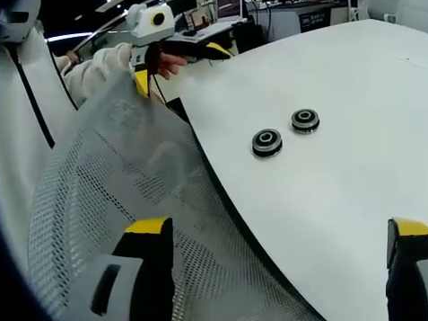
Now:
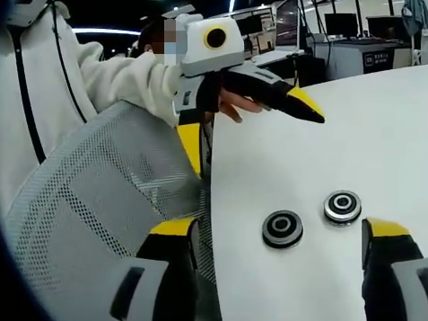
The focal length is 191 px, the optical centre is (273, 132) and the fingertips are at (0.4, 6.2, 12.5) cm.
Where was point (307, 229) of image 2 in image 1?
[283, 140]
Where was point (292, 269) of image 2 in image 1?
[281, 169]
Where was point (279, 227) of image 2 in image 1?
[265, 139]
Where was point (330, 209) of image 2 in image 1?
[296, 121]
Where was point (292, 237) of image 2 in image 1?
[275, 145]
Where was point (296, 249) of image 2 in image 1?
[280, 155]
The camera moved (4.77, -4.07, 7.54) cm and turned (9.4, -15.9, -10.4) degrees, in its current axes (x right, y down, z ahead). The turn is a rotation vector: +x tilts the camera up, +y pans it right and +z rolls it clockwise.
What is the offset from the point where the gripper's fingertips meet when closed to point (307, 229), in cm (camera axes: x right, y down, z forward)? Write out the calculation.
Match in image 1: (283, 140)
Lens distortion: too large to triangulate
Depth by eye ≈ 18.9 cm
Right of the camera ≈ 3.7 cm
Down from the camera ≈ 10.7 cm
Offset = (right, down, depth) − fingertips = (3.7, 10.7, 18.9) − (0.4, 6.2, 12.5) = (3.3, 4.5, 6.4) cm
Is that point where the fingertips would close? no
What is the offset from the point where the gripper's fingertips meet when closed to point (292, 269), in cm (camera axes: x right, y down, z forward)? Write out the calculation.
Match in image 1: (281, 169)
Lens distortion: too large to triangulate
Depth by eye ≈ 15.1 cm
Right of the camera ≈ 1.8 cm
Down from the camera ≈ 13.3 cm
Offset = (right, down, depth) − fingertips = (1.8, 13.3, 15.1) − (0.4, 6.2, 12.5) = (1.4, 7.1, 2.6) cm
Is that point where the fingertips would close? no
